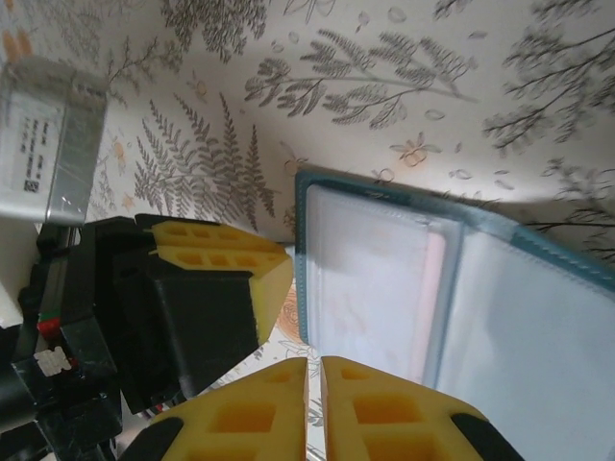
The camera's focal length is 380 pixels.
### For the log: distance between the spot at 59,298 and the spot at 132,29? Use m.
It's about 0.189 meters.

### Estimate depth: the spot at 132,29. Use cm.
23.0 centimeters.

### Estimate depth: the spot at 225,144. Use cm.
Roughly 21.1 centimeters from the viewpoint.

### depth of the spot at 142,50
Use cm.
23.0 centimeters.

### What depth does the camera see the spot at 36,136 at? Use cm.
Close to 10.0 centimeters.

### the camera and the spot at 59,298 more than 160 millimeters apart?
No

